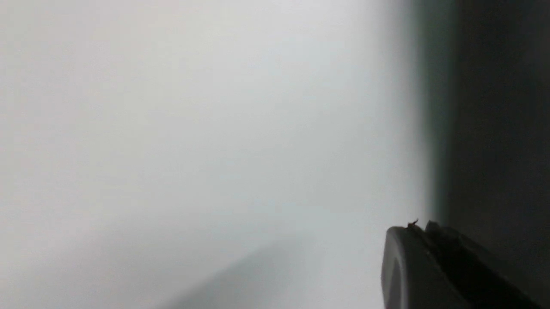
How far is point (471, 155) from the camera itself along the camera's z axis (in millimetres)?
230

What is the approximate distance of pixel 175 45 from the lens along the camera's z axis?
0.594 ft

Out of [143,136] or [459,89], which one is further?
[459,89]

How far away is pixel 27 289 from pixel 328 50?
0.596 feet

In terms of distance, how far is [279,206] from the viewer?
0.201 m

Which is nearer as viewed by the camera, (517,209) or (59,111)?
(59,111)

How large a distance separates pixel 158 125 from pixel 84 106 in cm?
3.3

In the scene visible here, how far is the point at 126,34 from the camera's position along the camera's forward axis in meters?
0.175

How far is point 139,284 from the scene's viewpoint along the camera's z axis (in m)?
0.186

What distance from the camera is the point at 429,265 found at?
0.093 meters

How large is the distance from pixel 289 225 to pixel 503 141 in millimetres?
141

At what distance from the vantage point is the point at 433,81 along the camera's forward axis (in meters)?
0.222

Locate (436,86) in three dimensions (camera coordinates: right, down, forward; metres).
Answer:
(0.091, -0.041, 0.223)

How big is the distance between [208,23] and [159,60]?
0.096 feet

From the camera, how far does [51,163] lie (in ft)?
0.564

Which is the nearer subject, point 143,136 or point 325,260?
point 143,136

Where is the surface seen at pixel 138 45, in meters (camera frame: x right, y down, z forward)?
(-0.063, -0.052, 0.177)

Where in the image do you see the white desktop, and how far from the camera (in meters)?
[193, 142], 0.187 meters
